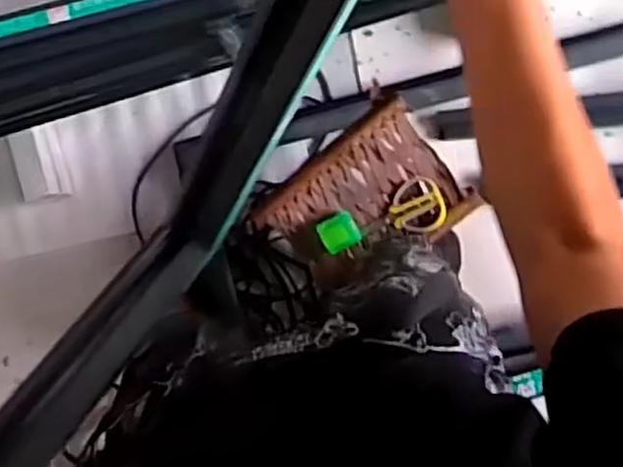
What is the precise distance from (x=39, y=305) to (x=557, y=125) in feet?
4.481

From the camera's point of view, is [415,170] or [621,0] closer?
[415,170]

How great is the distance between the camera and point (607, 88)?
58.55 inches

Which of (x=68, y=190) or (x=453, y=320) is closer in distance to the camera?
(x=453, y=320)

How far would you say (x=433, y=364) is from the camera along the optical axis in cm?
57.0

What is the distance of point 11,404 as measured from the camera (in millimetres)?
667

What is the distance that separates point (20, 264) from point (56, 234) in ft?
0.314

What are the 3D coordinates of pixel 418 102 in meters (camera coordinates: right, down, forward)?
(0.179, -0.218, 1.223)

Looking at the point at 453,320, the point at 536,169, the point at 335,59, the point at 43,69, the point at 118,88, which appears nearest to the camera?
the point at 536,169

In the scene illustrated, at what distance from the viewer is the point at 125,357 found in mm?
765

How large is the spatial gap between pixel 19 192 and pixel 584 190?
1.345 meters

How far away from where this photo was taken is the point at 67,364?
717 mm

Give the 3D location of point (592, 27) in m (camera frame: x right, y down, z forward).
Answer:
(0.556, -0.408, 1.432)

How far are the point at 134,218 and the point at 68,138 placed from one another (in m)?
0.216

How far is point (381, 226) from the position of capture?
1246 millimetres

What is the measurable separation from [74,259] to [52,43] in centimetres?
63.5

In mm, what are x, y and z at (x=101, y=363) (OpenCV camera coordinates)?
(-210, 129, 740)

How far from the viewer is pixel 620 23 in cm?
142.5

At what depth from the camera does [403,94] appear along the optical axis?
1.227 metres

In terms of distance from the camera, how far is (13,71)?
1.168m

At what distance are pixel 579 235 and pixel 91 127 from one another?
130.9 cm

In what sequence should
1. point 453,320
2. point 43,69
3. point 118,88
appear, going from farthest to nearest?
1. point 118,88
2. point 43,69
3. point 453,320
